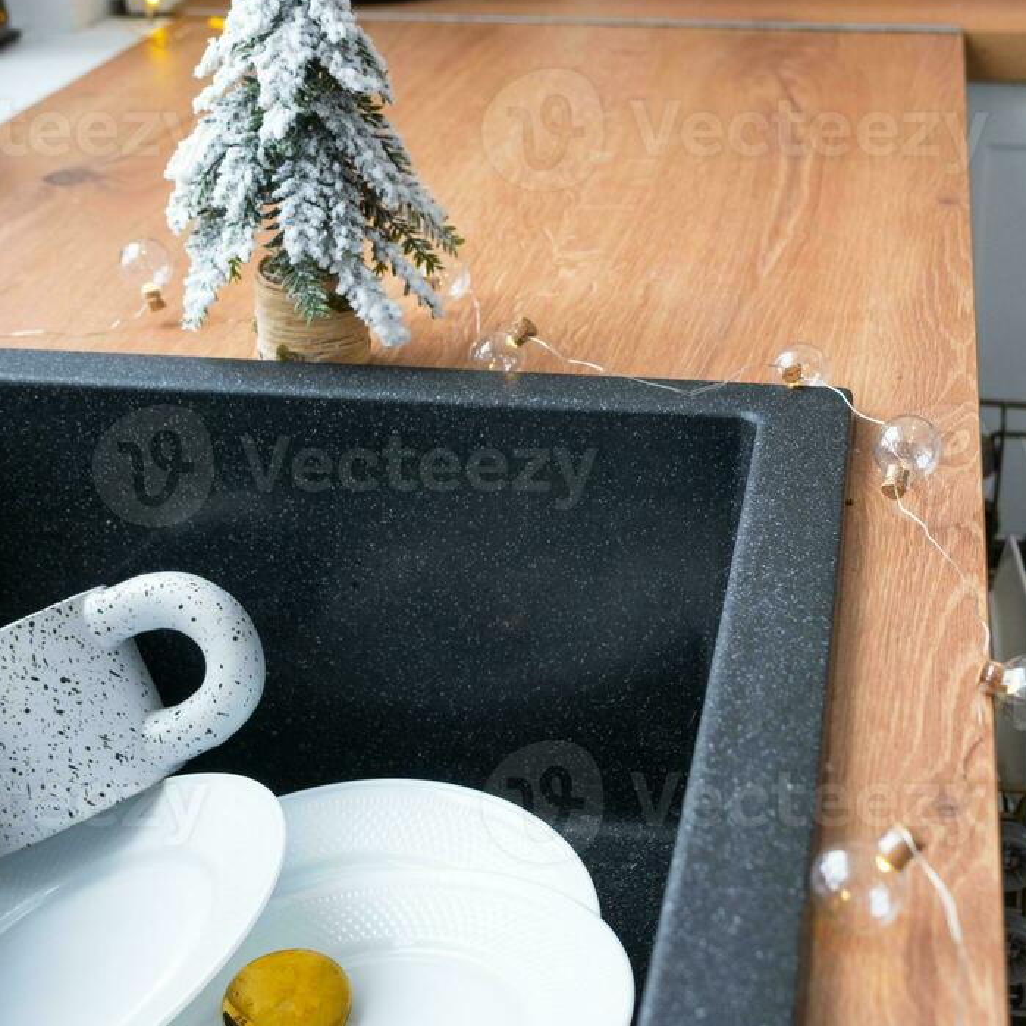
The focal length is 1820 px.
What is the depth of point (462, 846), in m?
0.82
